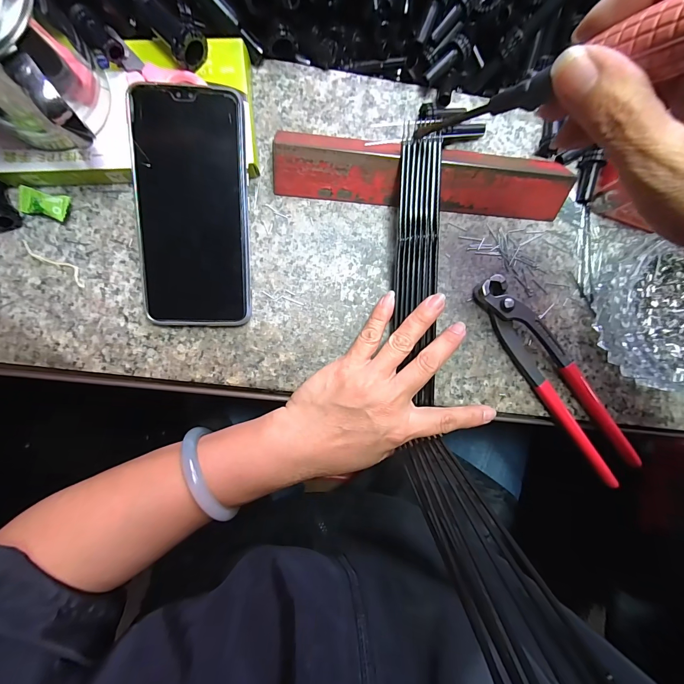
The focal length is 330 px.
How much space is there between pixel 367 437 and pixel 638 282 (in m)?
0.249

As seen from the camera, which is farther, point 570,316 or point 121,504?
point 570,316

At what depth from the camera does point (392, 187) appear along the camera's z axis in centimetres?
25.8

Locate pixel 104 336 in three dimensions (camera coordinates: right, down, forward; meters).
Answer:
(-0.177, -0.004, 0.248)

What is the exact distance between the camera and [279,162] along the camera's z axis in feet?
0.800

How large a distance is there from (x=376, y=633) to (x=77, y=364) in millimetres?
271

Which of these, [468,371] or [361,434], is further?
[468,371]

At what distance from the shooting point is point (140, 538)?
214 millimetres

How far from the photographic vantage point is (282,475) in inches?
9.06

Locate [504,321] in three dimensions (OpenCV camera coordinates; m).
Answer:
(0.130, -0.016, 0.267)

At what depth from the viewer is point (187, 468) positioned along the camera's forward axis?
0.734ft

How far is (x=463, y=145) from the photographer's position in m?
0.276

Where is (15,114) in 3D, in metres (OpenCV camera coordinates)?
(-0.205, -0.143, 0.210)

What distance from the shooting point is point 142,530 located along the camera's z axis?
0.214 m

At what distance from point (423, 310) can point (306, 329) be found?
0.090m

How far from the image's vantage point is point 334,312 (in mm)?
264

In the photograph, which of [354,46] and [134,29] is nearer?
[134,29]

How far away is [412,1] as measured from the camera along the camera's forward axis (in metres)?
0.239

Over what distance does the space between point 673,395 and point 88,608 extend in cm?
46.8

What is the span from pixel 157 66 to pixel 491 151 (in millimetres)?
258

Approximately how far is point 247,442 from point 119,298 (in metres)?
0.145
